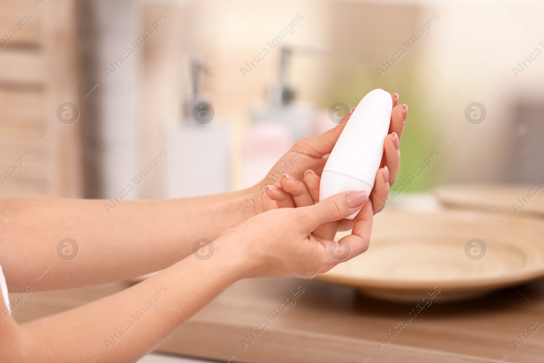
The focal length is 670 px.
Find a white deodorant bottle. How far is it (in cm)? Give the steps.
Location: (358, 147)
Endpoints: (321, 199), (385, 91)
Span in pixels = √((385 − 321)² + (199 − 91)²) = 126 px
True span ≈ 10.3 cm
Depth = focal length × true span ÷ span in pixels = 670 × 10.3 ÷ 126 = 54.8 cm
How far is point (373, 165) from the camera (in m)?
0.54
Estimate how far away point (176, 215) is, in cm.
62.4
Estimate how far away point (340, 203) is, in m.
0.51
